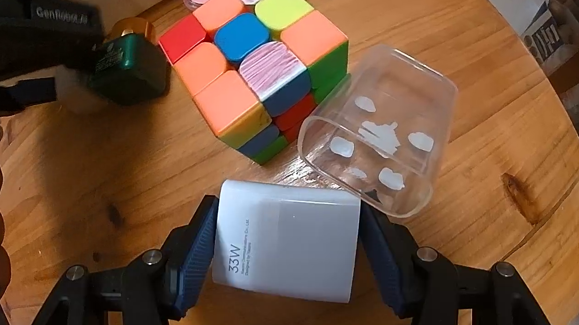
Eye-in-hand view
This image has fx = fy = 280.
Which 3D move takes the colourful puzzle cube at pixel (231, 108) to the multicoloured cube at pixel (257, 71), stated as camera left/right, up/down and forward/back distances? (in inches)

0.3 in right / 0.5 in up / 0.1 in forward

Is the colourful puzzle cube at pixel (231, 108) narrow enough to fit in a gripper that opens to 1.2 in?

yep

